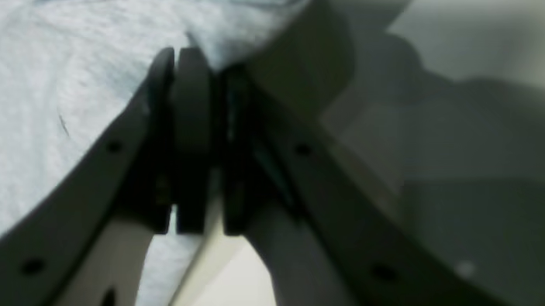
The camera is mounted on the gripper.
Q: the point at (38, 233) further from lens than the point at (496, 175)
A: no
Q: So how far away from us is the point at (539, 91) in this picture?
A: 12.2 cm
Q: Tell me the distance from the camera to the point at (247, 1).
A: 11.3 cm
